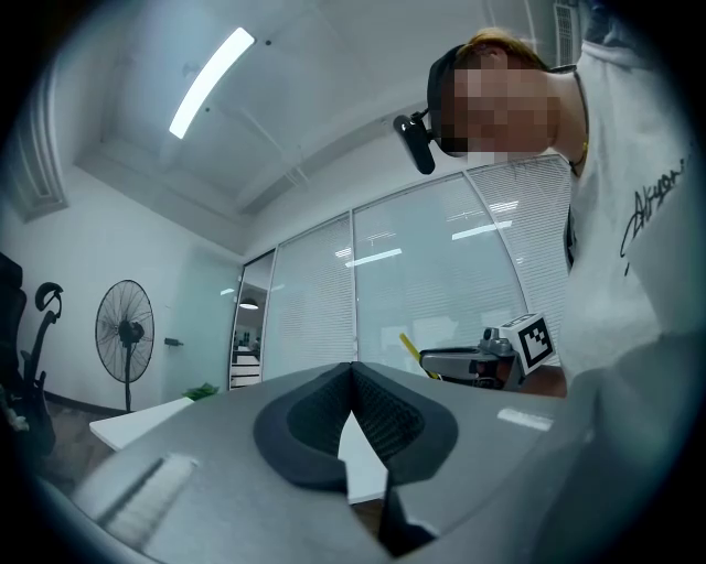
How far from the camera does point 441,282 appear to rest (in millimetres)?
1008

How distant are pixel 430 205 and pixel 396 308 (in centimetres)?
89.2

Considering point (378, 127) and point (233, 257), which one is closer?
point (378, 127)

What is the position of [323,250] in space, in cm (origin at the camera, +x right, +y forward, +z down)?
(-29.5, 161.0, -30.2)

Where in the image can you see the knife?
(410,349)

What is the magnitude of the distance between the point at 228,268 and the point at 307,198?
1.604 meters

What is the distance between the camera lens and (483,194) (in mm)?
1032

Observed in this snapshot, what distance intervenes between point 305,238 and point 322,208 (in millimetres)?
420

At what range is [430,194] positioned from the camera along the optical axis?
1.265 meters

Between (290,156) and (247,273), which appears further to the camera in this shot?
(247,273)

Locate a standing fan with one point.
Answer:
(122, 335)

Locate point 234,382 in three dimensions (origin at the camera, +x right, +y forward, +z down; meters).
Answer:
(-1.785, 1.951, 1.526)

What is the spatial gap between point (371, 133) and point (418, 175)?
3.769 feet

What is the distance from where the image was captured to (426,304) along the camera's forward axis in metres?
1.011

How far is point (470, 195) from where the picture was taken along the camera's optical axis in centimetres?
108.8

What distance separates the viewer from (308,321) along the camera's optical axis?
1.402m

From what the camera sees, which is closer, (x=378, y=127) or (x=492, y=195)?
(x=492, y=195)

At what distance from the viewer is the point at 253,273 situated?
2.349 meters

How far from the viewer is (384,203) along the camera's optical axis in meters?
1.457
